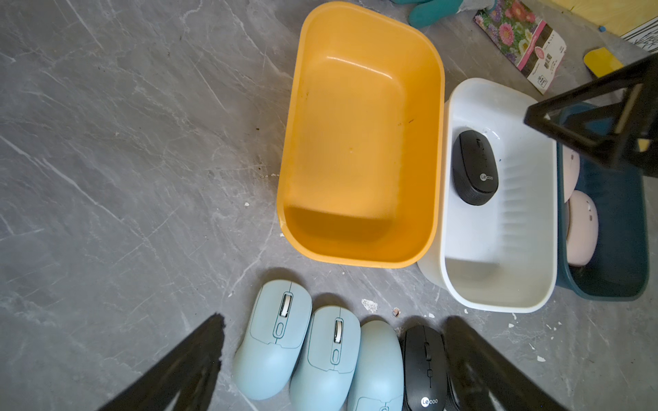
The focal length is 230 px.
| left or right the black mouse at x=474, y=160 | right |
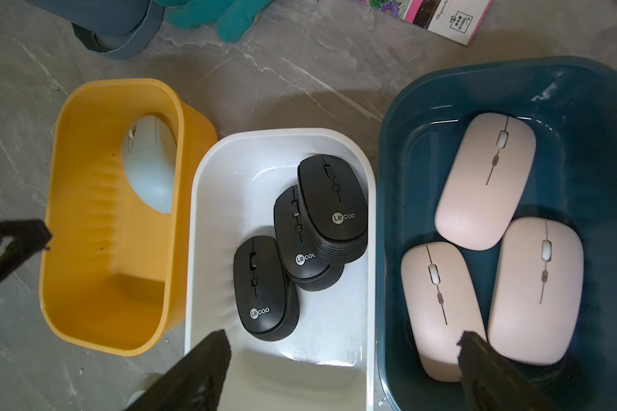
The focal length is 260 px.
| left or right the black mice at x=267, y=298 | left |
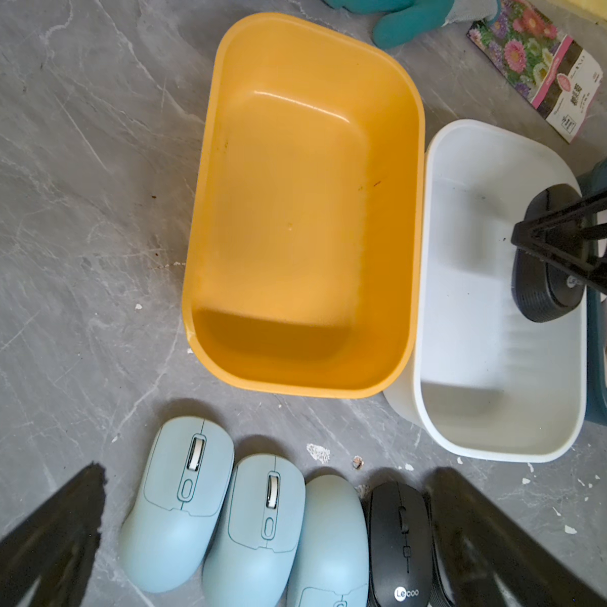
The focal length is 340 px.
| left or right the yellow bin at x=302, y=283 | right |
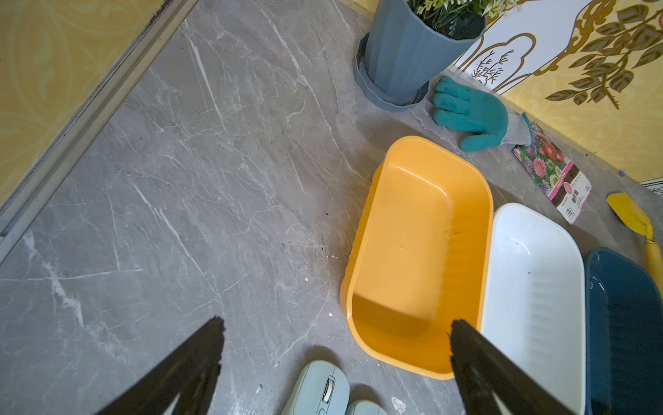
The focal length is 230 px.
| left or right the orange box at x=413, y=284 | right |
